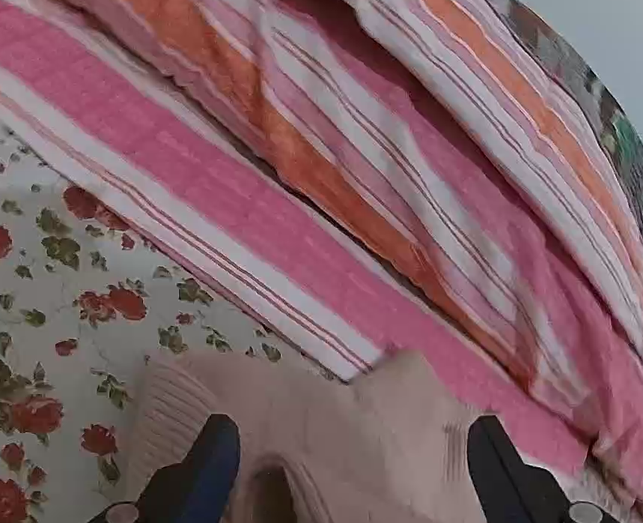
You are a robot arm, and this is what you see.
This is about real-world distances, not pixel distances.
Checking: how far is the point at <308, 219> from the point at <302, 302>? approx 7.2 cm
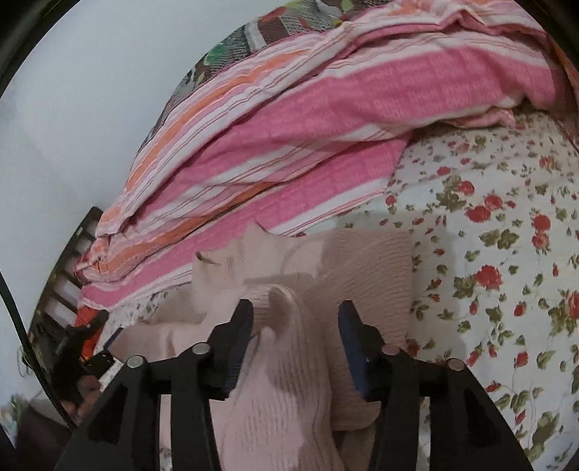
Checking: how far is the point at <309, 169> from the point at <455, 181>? approx 18.0 cm
